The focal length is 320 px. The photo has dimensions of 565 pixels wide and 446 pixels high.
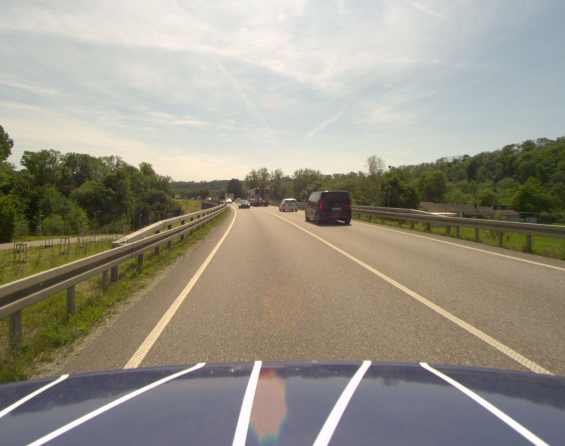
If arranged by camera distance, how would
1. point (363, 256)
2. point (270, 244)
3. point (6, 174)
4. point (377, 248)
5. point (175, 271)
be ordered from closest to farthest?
1. point (175, 271)
2. point (363, 256)
3. point (377, 248)
4. point (270, 244)
5. point (6, 174)

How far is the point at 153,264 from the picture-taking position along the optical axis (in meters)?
8.22

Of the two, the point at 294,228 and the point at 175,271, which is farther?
the point at 294,228

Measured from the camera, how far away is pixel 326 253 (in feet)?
31.5

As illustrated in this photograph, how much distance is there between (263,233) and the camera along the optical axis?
15156 mm

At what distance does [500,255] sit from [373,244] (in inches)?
139

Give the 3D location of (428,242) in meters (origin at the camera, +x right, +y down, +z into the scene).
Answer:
(5.05, 0.65, 11.67)

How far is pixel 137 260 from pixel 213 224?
45.5ft

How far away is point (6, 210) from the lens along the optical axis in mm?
44444

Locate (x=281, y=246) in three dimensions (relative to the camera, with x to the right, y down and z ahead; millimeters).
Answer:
(-58, 797, 11110)

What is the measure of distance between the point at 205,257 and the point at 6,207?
52.1m

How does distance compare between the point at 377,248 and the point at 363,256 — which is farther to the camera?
the point at 377,248

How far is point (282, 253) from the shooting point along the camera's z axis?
381 inches

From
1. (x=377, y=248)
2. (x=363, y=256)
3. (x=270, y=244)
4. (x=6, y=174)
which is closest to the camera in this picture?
(x=363, y=256)

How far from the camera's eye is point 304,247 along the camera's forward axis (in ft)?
36.3

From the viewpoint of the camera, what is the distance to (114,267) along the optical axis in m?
5.30

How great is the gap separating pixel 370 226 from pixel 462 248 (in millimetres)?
7525

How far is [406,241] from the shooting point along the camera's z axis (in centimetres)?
1199

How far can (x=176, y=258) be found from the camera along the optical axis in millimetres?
8962

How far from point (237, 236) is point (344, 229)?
230 inches

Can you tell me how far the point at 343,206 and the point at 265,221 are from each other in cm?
753

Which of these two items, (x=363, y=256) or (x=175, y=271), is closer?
(x=175, y=271)

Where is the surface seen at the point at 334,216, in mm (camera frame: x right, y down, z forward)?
(2541, -342, 16227)
